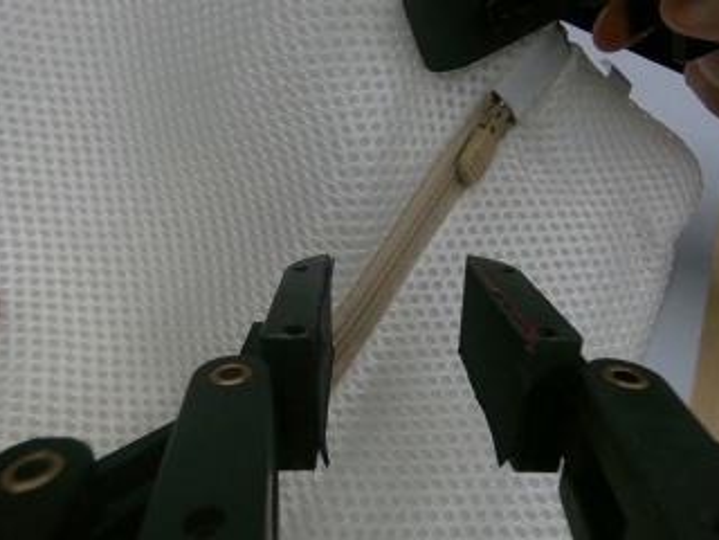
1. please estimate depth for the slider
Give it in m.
roughly 0.149 m
